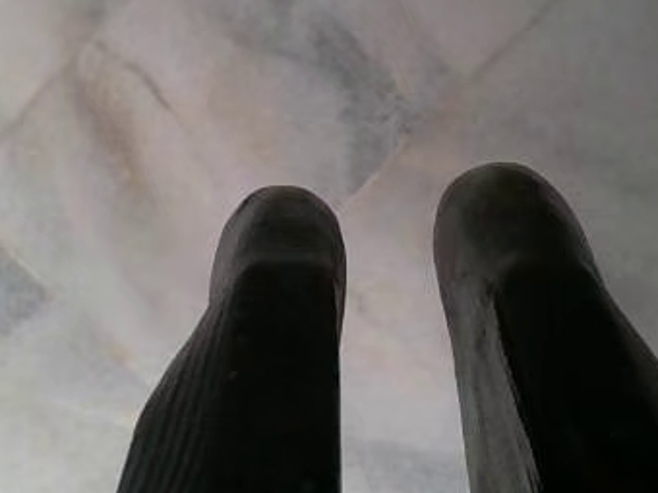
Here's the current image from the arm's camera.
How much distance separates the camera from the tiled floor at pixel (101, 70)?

about 72.8 cm

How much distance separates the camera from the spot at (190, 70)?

about 71.4 cm

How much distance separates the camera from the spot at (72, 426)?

about 74.2 cm

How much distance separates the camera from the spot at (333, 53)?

about 69.4 cm

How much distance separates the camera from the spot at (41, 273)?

about 74.2 cm

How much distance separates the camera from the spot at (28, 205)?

about 74.2 cm

